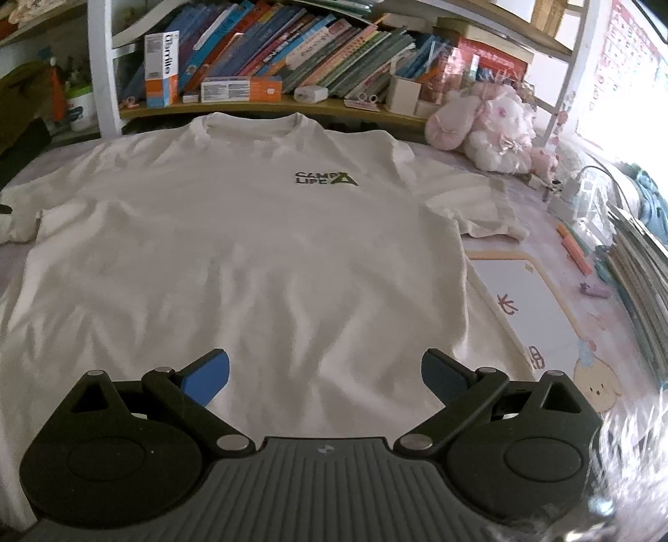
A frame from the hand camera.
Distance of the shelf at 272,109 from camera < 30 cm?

no

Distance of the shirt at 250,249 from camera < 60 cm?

yes

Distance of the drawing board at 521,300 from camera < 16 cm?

no

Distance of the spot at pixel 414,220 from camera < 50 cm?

yes

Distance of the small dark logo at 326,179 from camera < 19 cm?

no

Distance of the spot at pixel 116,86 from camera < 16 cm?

no

